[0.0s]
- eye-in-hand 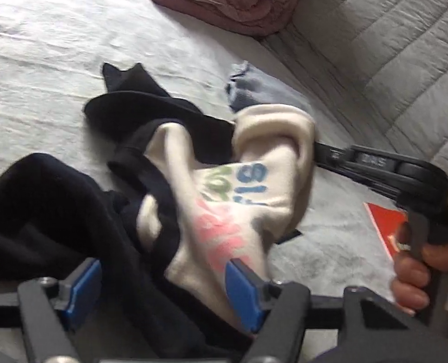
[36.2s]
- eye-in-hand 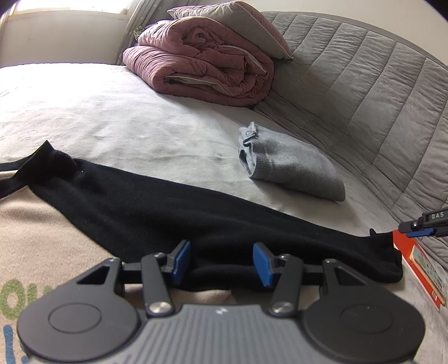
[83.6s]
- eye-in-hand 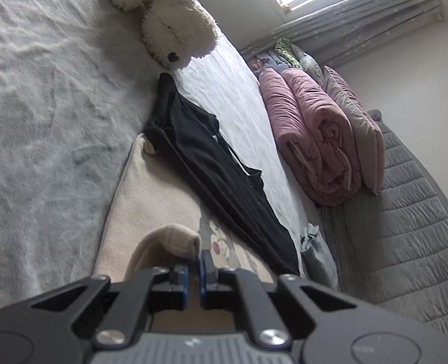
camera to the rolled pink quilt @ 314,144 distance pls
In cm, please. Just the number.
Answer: 106.5
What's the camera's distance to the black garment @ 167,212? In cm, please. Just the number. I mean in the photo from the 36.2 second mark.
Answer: 16.2
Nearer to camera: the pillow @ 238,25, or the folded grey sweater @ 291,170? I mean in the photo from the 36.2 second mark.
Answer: folded grey sweater
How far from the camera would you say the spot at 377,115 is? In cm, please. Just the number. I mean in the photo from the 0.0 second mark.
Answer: 88.8
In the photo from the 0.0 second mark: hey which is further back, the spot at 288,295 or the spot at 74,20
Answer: spot at 74,20
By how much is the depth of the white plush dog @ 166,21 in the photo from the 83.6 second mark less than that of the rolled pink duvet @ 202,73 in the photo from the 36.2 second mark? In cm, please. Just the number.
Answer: 25.3
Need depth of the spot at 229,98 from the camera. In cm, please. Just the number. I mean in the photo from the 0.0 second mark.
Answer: 61.6
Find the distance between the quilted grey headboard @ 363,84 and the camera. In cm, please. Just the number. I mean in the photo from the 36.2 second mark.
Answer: 54.2
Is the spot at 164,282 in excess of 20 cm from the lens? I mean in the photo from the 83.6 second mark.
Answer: no
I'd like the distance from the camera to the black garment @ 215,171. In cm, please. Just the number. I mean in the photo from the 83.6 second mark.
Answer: 38.0
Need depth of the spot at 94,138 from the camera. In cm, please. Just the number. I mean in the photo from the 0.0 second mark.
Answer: 34.2
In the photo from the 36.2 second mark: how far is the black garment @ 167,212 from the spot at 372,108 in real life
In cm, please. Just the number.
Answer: 73.3
